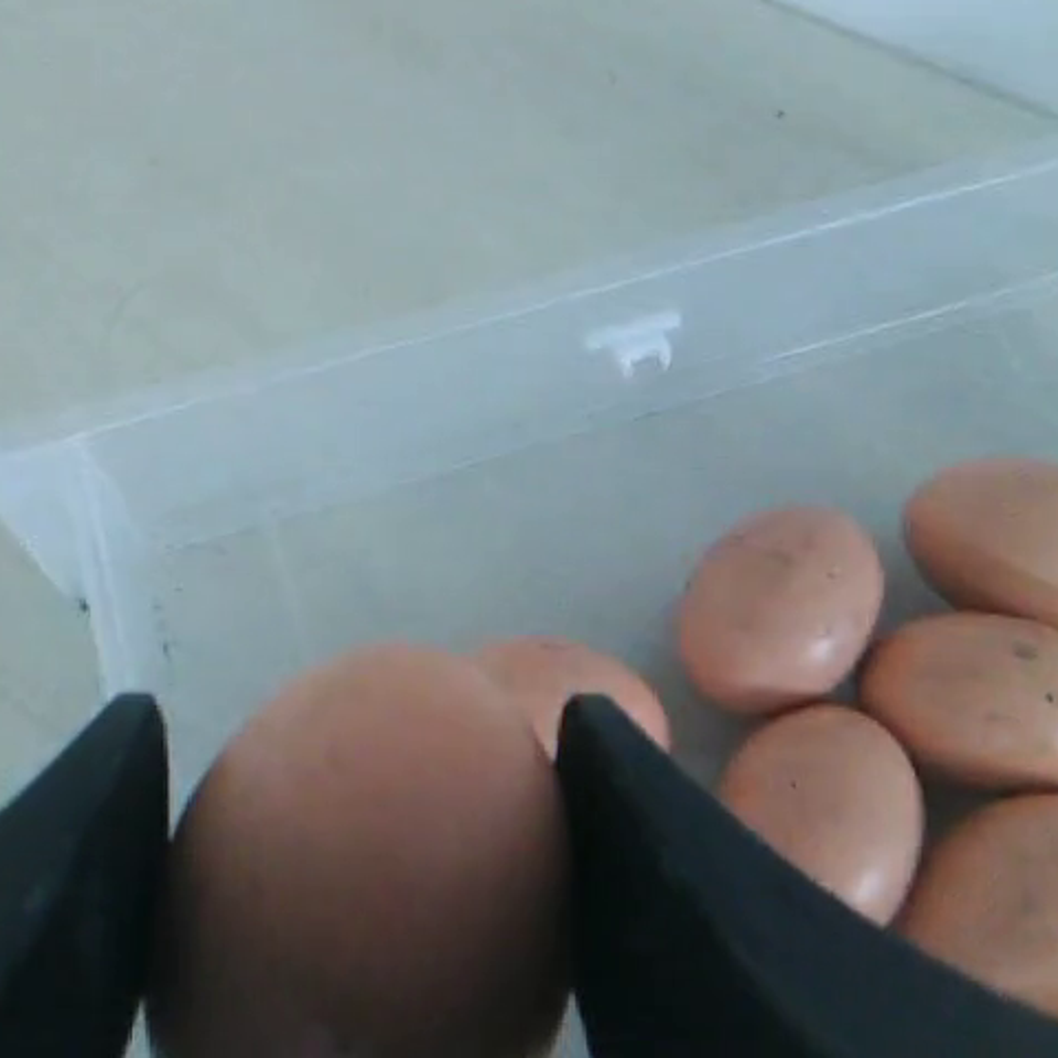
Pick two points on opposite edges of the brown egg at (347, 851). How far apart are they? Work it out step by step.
Physical size: about 3.8 cm
Opposite edges: (173, 851), (567, 851)
Size in the image = 567 - 173 = 394 px
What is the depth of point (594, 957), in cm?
10.3
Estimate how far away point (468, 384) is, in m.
0.298
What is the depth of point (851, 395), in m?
0.336
